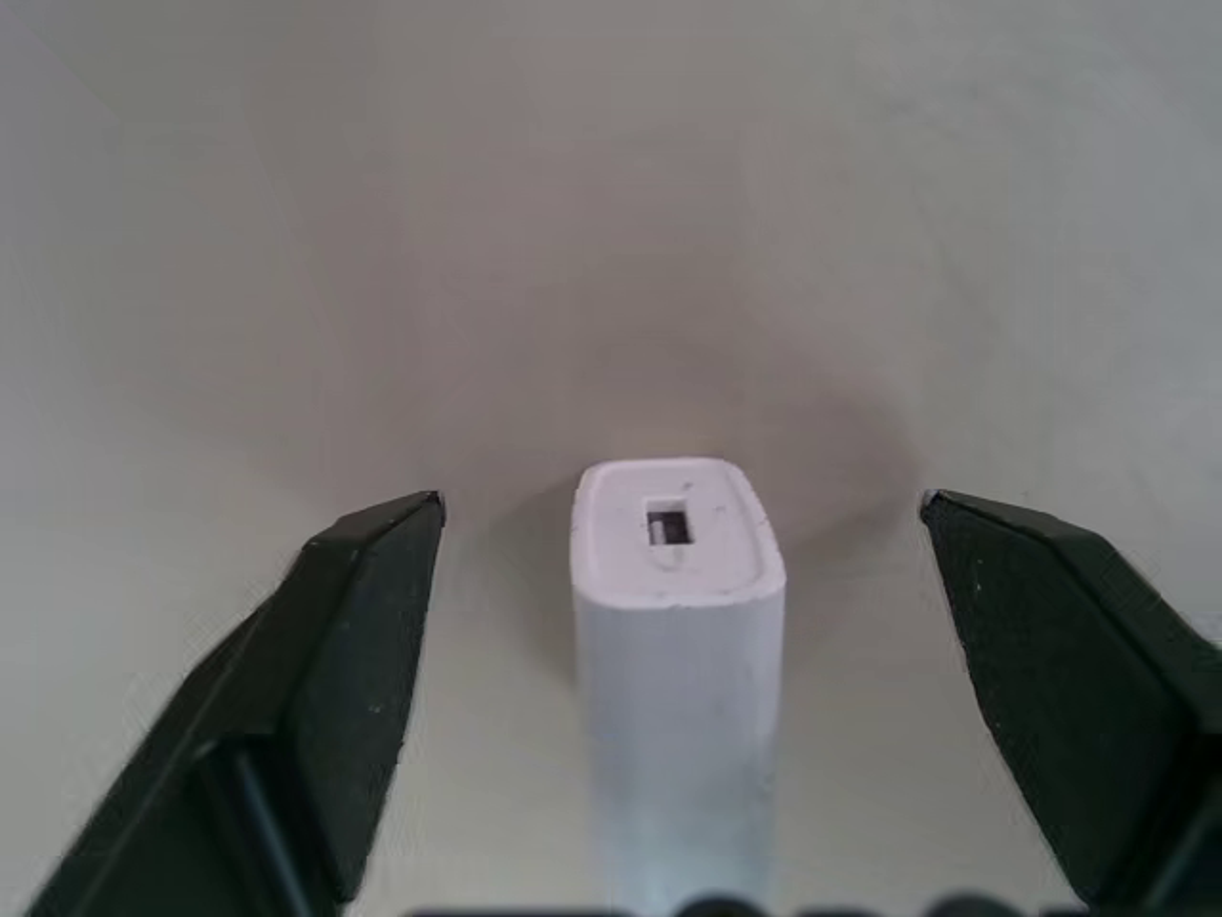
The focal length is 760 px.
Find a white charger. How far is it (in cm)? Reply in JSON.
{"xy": [676, 629], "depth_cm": 7.9}
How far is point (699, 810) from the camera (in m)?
0.086
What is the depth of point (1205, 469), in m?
0.107
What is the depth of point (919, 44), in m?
0.083
